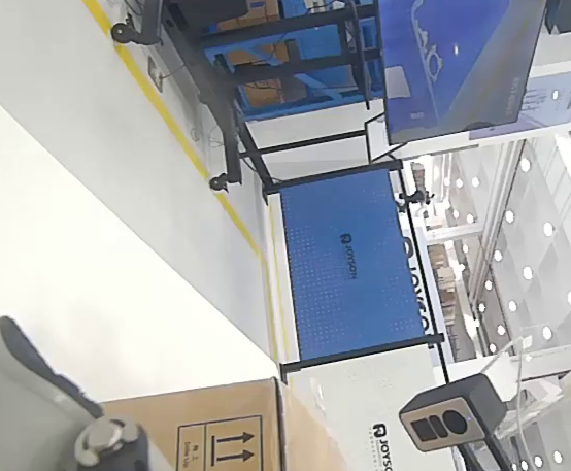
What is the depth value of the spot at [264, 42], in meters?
2.620m.

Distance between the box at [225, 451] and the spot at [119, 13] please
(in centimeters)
229.5cm.

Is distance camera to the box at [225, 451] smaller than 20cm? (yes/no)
No.

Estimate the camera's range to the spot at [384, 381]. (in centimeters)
310.8cm.

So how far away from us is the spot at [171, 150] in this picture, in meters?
2.441m.

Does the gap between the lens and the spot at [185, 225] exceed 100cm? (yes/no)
Yes.

